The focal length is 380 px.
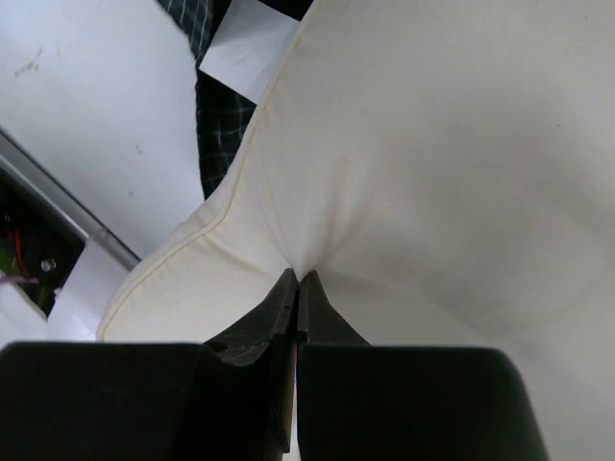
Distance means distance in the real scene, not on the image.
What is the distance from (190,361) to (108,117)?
1.105 ft

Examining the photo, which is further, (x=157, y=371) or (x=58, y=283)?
(x=58, y=283)

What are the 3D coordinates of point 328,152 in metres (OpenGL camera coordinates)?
(0.005, 0.030, -0.152)

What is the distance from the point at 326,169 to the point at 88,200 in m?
0.281

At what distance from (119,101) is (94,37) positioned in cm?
5.0

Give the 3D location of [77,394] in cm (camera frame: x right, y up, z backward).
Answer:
(-2.0, -1.4, -3.1)

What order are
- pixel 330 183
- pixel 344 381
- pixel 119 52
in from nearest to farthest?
pixel 344 381
pixel 330 183
pixel 119 52

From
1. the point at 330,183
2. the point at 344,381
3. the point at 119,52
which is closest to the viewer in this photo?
the point at 344,381

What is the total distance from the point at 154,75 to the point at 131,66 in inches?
0.84

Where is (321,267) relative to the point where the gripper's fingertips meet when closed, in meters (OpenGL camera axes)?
(0.008, 0.003, -0.005)

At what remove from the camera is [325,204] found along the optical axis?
0.497 feet

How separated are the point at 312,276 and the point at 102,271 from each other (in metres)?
0.297

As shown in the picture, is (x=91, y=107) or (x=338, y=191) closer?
(x=338, y=191)

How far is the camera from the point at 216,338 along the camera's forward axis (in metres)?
0.081

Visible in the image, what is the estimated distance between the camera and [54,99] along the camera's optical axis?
32.0cm

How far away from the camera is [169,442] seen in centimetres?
2.9

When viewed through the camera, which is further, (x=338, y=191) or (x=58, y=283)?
(x=58, y=283)

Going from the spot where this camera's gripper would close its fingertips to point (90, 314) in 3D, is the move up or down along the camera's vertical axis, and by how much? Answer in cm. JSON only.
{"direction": "down", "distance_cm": 6.7}

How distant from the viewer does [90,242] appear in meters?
0.346

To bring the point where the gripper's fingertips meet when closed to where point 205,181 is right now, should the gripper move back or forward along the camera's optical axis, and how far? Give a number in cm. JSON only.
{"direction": "forward", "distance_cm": 12.8}

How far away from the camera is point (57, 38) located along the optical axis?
0.993 ft

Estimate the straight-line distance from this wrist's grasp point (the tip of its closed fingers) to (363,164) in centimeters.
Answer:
5.1

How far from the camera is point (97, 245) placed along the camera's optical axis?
0.345 metres

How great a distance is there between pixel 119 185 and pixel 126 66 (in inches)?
3.86

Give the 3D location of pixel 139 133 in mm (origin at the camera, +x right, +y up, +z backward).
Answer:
(-144, 77, -305)

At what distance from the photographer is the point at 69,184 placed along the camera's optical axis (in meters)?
0.341

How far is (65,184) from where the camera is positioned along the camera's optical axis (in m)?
0.342
